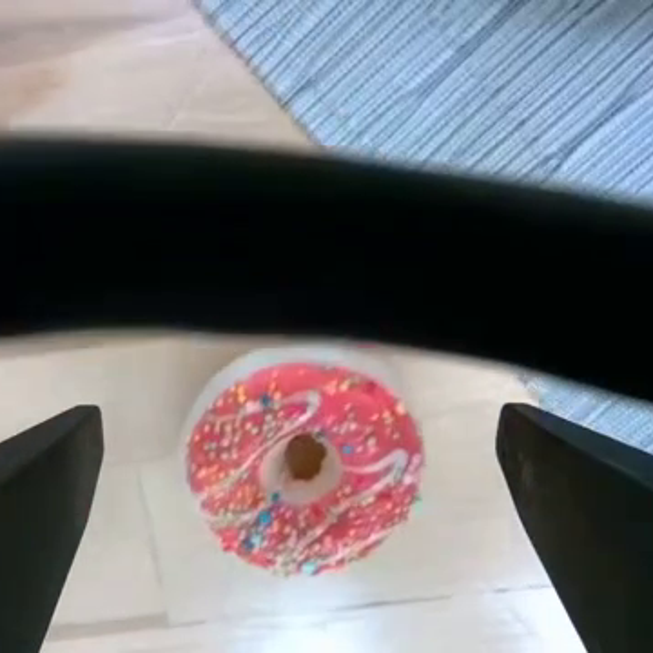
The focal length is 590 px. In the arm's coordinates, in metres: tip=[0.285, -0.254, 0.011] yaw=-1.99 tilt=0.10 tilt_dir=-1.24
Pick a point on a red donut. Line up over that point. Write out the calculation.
Red donut: pixel (302, 465)
Spot straight below the gripper: (301, 418)
Gap right in the picture ≈ 0.002 m
Gap up in the picture ≈ -0.014 m
Picture right, in the arm's axes = (cos(yaw), sin(yaw)) = (cos(-1.99), sin(-1.99)) = (-0.407, -0.913)
Picture up, in the arm's axes = (-sin(yaw), cos(yaw)) = (0.913, -0.407)
Move = gap right × picture right + gap up × picture up = 0.002 × (-0.407, -0.913) + (-0.014) × (0.913, -0.407) = (-0.014, 0.004) m
New position = tip + move = (0.285, -0.254) + (-0.014, 0.004) = (0.271, -0.250) m
Distance to move = √((-0.014)² + 0.004²) = 0.015 m
Already lined up (within 0.02 m)? 0.015 < 0.02, so yes
